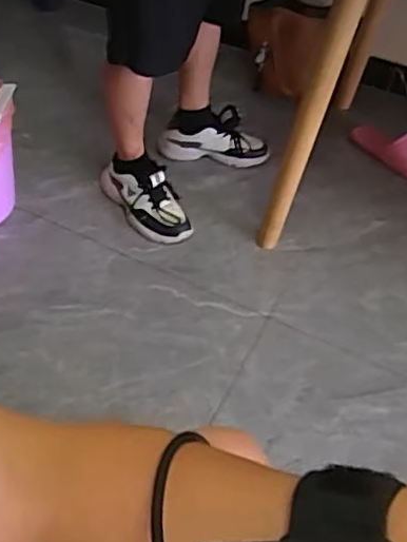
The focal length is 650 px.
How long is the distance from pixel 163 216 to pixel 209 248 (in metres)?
0.115

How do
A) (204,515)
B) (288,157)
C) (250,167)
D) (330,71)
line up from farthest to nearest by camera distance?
1. (250,167)
2. (288,157)
3. (330,71)
4. (204,515)

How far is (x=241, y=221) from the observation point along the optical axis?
140.6 centimetres

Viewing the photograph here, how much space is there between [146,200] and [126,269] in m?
0.149

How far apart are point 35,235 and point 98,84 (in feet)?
1.723

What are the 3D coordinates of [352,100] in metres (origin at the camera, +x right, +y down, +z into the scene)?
(0.409, -0.471, 1.790)

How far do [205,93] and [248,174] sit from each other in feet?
0.750

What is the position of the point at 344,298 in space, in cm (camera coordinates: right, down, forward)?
(27.1, 5.0, 130.8)

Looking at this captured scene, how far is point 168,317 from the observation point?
121.1 centimetres

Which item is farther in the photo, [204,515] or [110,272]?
[110,272]

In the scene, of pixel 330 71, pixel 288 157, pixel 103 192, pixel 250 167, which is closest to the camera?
pixel 330 71

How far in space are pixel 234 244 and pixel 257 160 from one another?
28.1cm

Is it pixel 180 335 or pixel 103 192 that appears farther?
pixel 103 192

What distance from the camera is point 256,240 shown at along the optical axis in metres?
1.361

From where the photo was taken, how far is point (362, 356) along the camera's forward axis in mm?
1210

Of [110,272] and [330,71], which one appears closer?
[330,71]

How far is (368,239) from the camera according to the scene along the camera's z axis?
1.429m

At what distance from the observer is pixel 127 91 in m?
1.140

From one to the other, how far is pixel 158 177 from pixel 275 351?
413mm

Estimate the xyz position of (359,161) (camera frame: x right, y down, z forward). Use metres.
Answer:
(0.377, -0.270, 1.607)

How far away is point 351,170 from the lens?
62.26 inches

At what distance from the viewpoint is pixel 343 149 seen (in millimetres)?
1640

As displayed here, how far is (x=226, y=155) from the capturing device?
1.536m
